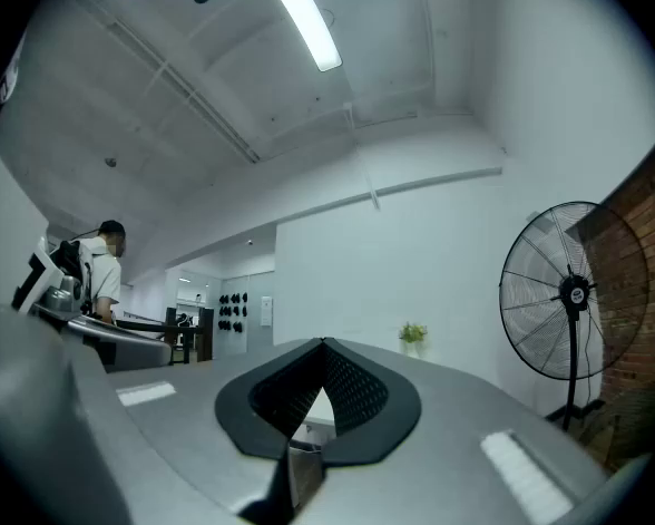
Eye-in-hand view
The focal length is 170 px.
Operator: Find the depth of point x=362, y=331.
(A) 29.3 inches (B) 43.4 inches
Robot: (B) 43.4 inches
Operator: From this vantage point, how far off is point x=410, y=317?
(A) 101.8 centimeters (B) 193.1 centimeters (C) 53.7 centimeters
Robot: (A) 101.8 centimeters
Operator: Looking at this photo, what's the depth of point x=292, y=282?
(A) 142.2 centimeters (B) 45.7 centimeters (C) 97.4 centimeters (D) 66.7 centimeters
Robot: (A) 142.2 centimeters
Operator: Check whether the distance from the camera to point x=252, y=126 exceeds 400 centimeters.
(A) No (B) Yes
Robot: (A) No
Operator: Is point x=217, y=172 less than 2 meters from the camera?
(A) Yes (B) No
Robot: (B) No
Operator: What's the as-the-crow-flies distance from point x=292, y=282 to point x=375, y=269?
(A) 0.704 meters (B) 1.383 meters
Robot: (A) 0.704 meters
